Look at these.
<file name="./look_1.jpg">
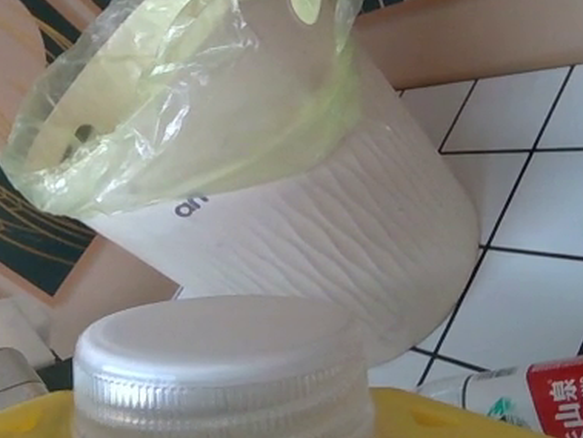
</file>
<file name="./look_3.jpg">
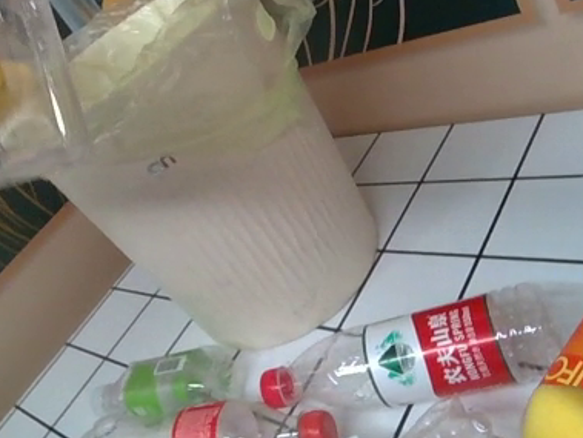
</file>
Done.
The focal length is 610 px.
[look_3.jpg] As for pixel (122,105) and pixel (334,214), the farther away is pixel (334,214).
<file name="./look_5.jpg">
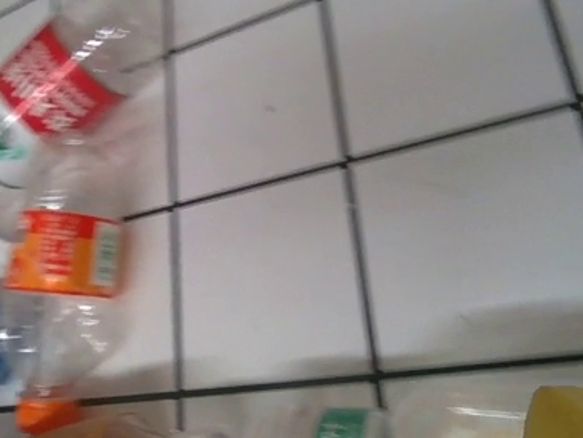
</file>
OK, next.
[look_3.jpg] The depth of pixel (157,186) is 46.3 cm.
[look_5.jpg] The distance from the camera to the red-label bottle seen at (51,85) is 32.1 cm.
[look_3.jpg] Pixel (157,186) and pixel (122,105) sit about 7.6 cm from each other.
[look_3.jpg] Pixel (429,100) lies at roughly 72.5 cm from the camera.
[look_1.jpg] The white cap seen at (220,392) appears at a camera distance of 7.2 cm.
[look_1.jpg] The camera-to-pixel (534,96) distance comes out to 58.8 cm.
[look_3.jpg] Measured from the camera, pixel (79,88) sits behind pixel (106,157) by 17.8 cm.
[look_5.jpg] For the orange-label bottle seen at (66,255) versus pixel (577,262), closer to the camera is pixel (577,262).
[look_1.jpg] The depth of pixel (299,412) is 7.5 cm.
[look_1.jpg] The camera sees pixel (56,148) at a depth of 48.0 cm.
